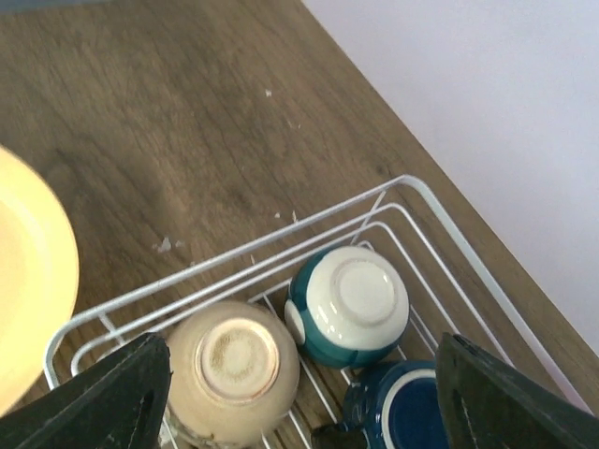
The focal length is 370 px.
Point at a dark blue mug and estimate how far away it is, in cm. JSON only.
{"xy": [391, 412], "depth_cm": 24.3}
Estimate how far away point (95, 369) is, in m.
0.07
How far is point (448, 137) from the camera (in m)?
0.48
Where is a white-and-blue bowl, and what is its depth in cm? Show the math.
Position in the image: (346, 306)
Endpoints: (284, 306), (408, 306)
Apparent span = 408 − 284 = 124 px
Real span ≈ 10.7 cm
Distance = focal length × real span / apparent span = 370 × 10.7 / 124 = 31.9 cm
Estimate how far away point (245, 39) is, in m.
0.52
